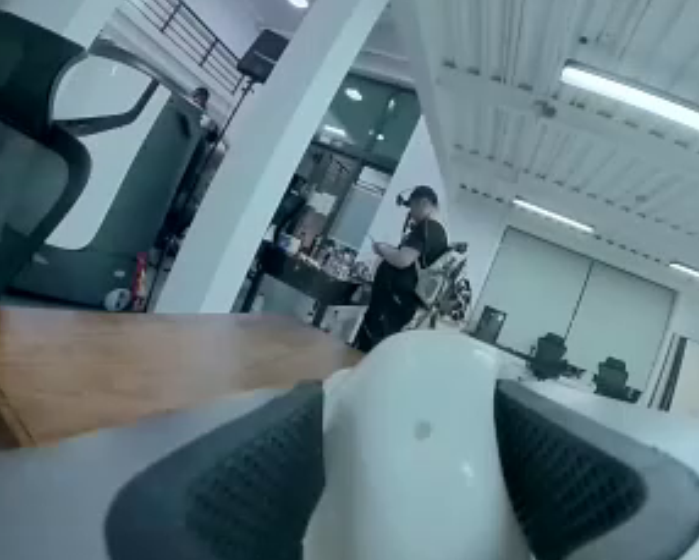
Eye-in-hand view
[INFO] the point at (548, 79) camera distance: 239.2 cm
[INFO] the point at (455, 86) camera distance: 289.8 cm
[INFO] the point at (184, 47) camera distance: 584.3 cm
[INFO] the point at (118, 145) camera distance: 132.9 cm
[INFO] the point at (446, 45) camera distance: 259.6 cm
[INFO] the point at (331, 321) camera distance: 263.3 cm
